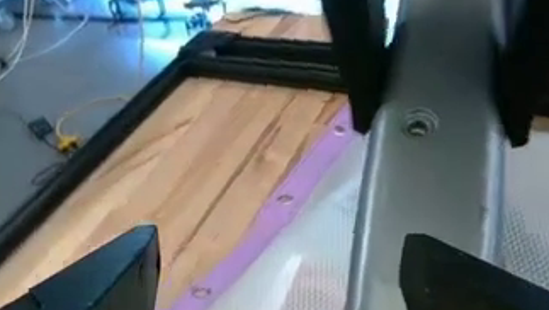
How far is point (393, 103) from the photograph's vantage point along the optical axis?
134 millimetres

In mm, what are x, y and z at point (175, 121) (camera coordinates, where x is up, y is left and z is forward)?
(36, 109, 600)

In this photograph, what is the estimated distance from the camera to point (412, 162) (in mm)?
124

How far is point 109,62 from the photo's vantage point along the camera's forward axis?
2.868 m

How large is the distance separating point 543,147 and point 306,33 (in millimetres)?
320

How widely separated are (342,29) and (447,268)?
0.224ft

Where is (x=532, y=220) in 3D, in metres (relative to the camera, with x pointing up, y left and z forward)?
(-0.048, -0.187, 0.413)

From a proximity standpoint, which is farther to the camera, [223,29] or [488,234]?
[223,29]

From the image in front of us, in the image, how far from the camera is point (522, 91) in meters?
0.129

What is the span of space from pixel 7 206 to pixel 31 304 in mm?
2181

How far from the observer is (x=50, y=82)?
2.774 m

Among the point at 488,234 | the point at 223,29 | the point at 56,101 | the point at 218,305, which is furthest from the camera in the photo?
the point at 56,101

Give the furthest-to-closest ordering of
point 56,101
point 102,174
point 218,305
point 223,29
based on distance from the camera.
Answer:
point 56,101
point 223,29
point 102,174
point 218,305

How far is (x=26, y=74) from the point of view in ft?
9.447

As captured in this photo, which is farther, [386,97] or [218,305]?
[218,305]

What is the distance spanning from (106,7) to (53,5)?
385mm

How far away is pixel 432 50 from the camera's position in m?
0.139

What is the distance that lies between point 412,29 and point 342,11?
2.2 cm

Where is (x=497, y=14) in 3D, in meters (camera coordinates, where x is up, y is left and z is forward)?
(0.035, -0.056, 0.143)

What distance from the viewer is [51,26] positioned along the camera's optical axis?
3.359 metres

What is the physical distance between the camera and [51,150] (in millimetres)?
2266

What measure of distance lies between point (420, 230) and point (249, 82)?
1.767 ft

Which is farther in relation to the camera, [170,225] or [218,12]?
[218,12]
